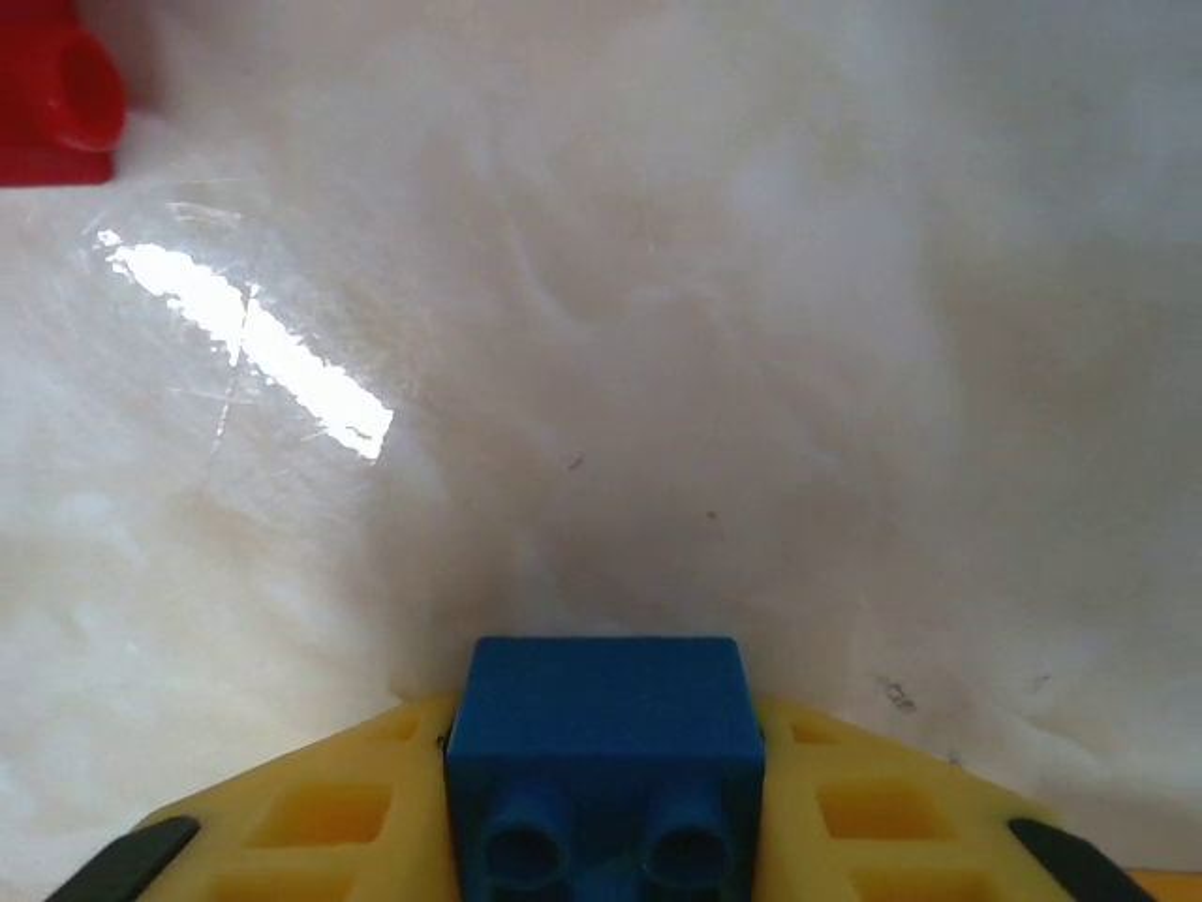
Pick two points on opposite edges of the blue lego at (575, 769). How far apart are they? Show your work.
Real size ≈ 3.1 cm
Edge pixels: (446, 769), (763, 769)
Size in the image = 763 - 446 = 317 px
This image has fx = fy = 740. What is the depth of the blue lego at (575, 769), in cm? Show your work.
Depth = focal length × real size / size in the image = 740 × 3.1 / 317 = 7.2 cm
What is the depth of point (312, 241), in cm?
7.2
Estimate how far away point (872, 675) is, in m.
0.090
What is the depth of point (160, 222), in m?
0.071
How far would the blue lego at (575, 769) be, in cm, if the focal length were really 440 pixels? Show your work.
Depth = focal length × real size / size in the image = 440 × 3.1 / 317 = 4.3 cm
